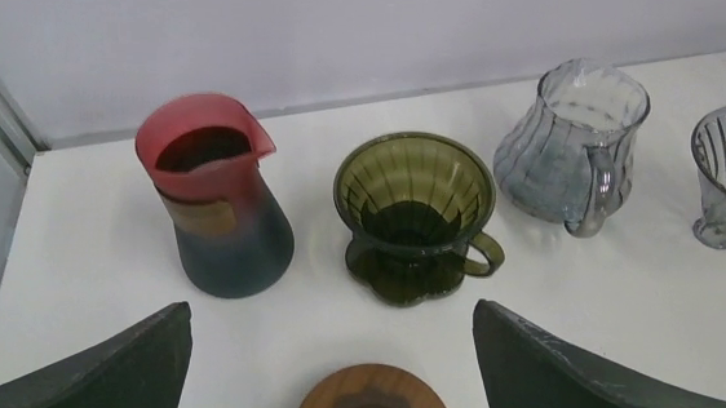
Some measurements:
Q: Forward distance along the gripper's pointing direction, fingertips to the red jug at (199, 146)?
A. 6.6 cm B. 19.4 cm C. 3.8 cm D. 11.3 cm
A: B
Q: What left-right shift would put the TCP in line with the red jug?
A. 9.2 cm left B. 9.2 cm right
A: A
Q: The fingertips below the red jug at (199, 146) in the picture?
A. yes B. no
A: A
